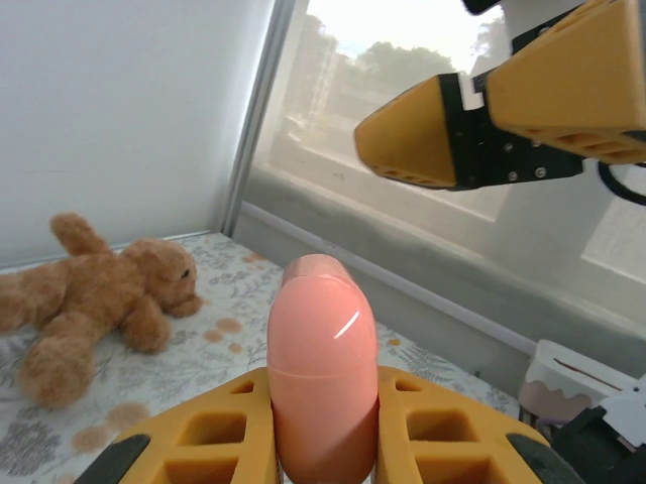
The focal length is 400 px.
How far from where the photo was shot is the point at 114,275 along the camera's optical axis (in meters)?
0.497

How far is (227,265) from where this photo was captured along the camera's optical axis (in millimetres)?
800

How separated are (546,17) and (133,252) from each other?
527mm

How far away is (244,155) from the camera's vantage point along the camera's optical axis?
3.035 ft

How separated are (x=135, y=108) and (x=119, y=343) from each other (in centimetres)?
42.1

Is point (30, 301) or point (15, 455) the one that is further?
point (30, 301)

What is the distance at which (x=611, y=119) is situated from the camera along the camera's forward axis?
10.6 cm

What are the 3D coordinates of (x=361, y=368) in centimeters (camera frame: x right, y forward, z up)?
(0.8, 7.3, -2.3)

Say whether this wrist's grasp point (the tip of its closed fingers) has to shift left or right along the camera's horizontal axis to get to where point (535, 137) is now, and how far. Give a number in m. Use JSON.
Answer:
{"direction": "right", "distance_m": 0.065}

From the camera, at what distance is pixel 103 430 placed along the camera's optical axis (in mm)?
383

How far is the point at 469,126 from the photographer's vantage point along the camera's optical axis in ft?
0.704

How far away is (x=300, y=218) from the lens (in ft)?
3.153

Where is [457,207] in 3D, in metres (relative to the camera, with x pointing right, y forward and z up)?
(0.275, 0.786, 0.069)

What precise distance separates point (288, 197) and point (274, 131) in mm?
159

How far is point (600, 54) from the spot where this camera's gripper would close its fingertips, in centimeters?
11.2

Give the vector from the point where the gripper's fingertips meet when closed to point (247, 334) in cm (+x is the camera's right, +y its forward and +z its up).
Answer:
(-10.9, 50.8, -10.5)

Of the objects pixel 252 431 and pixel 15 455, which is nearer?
pixel 252 431

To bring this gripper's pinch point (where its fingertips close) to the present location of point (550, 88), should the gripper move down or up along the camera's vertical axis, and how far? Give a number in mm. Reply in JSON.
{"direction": "up", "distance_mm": 78}

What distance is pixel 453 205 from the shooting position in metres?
0.788

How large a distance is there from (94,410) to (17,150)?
409mm

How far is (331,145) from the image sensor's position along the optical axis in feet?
2.912

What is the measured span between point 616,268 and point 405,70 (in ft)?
1.733

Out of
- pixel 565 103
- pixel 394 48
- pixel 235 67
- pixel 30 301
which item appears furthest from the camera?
pixel 235 67

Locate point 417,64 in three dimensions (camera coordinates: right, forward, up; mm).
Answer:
(193, 771, 348)

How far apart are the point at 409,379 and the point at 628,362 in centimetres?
82.2

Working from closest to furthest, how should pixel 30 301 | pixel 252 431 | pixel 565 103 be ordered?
pixel 252 431 < pixel 565 103 < pixel 30 301
